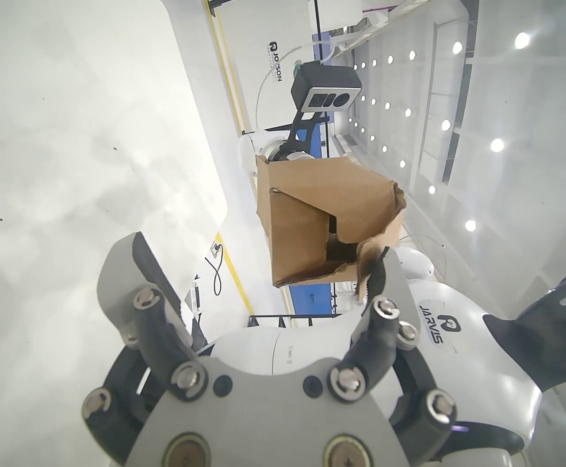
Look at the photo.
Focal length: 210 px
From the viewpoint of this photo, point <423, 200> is 537.8 cm away.
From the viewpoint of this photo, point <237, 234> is 241.7 cm away.
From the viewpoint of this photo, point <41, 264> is 22.3 cm away.
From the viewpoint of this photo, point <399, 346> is 7.4 cm away.
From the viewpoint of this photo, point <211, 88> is 209.4 cm away.
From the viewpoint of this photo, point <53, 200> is 24.0 cm away.
